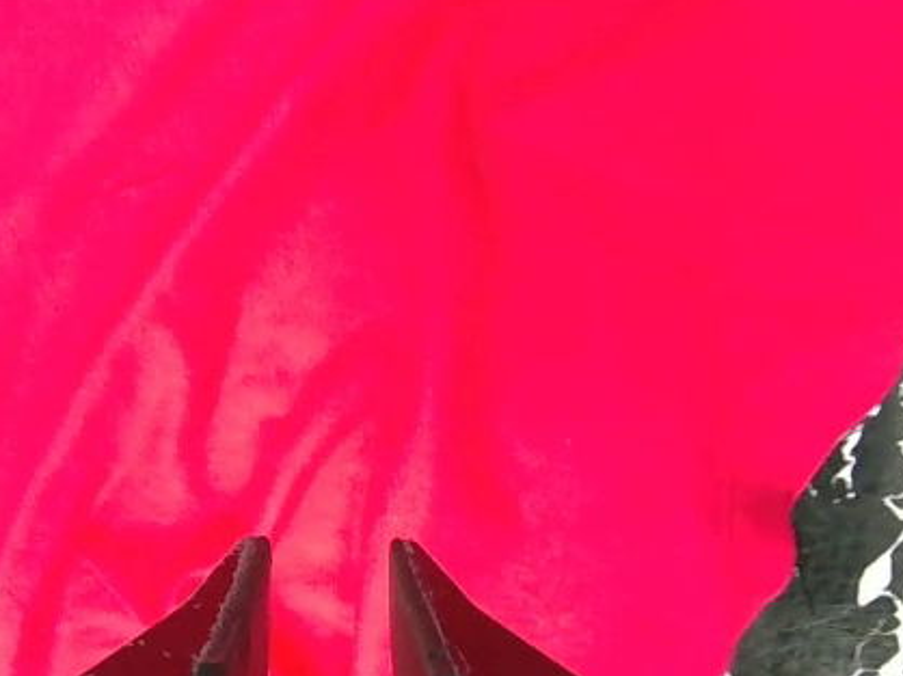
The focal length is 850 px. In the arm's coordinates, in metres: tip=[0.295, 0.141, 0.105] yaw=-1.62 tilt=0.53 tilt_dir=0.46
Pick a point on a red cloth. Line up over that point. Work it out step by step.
Red cloth: pixel (81, 253)
Going straight down, the gripper lands at: (422, 392)
Gap right in the image ≈ -0.098 m
Gap up in the image ≈ 0.034 m
Image right, in the arm's axes = (cos(yaw), sin(yaw)) = (cos(-1.62), sin(-1.62)) = (-0.049, -0.999)
Image up, in the arm's axes = (-sin(yaw), cos(yaw)) = (0.999, -0.049)
Move = gap right * image right + gap up * image up = -0.098 * (-0.049, -0.999) + 0.034 * (0.999, -0.049) = (0.039, 0.096) m
Target = tip + move = (0.295, 0.141) + (0.039, 0.096) = (0.334, 0.237) m
Distance to move = sqrt(0.039^2 + 0.096^2) = 0.104 m
Already lined up (within 0.02 m)? 0.104 >= 0.02, so no
